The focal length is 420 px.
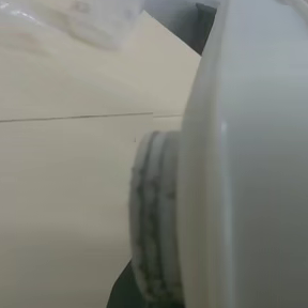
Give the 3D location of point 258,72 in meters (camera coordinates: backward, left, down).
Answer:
(-0.068, -0.017, -0.014)

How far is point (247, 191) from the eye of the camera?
0.189ft

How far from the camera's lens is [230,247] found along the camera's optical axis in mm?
56

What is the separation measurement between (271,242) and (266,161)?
0.037ft

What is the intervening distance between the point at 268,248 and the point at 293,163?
1.2cm

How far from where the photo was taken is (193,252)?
0.06 metres

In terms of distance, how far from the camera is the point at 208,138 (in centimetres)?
5.9

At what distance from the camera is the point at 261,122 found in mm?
60

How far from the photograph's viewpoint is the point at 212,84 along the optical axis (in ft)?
0.22

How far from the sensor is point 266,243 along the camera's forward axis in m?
0.06

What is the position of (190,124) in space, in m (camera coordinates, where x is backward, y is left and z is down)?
(-0.064, -0.006, -0.004)

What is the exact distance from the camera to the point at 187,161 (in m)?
0.06

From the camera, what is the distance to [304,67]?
70 millimetres

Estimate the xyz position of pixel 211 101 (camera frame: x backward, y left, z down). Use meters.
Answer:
(-0.063, -0.009, -0.008)

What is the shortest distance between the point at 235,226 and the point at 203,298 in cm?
1.1

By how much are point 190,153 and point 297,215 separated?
0.02 m
